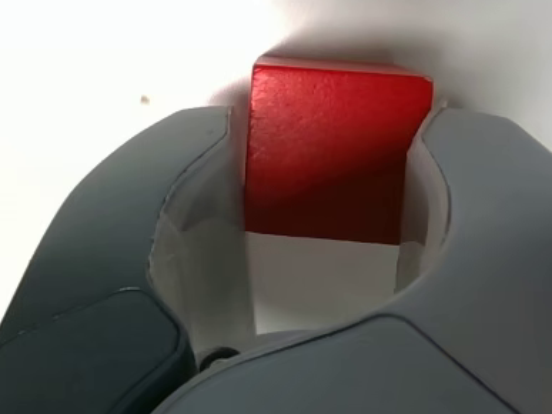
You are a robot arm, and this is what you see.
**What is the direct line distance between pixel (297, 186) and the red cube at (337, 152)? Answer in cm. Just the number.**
1.1

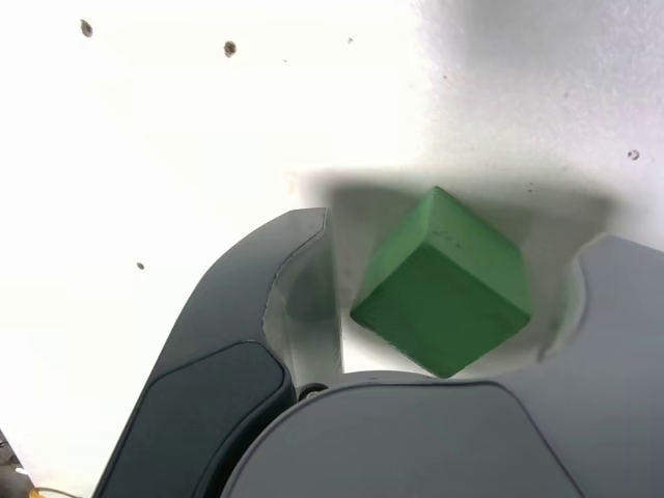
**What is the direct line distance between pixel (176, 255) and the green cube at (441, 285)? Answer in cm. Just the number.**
13.2

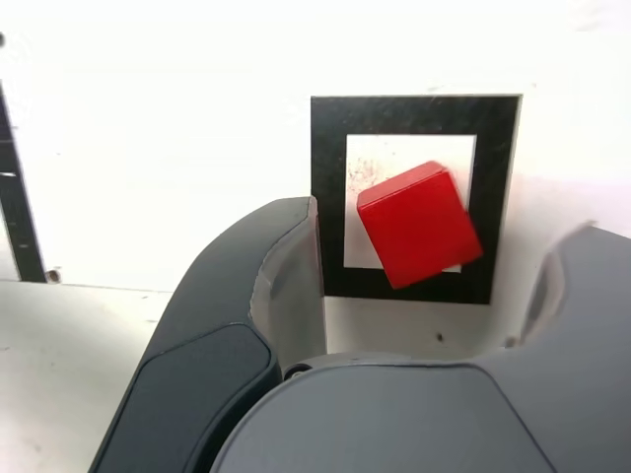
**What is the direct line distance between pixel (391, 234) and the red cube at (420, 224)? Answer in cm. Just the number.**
1.3

